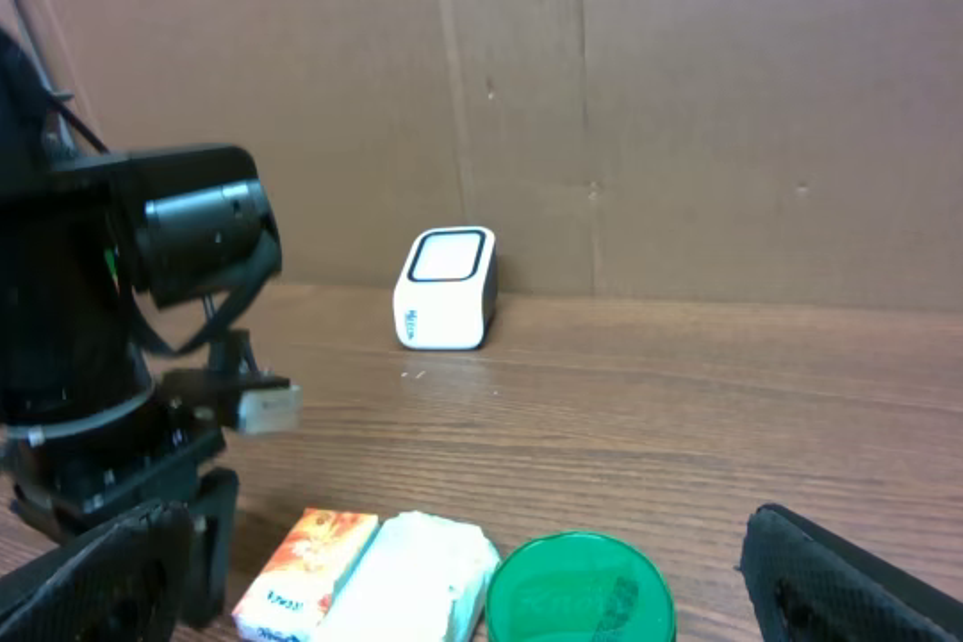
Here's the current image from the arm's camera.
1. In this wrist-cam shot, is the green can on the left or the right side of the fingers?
Right.
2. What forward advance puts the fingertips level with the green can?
Roughly 2.9 in.
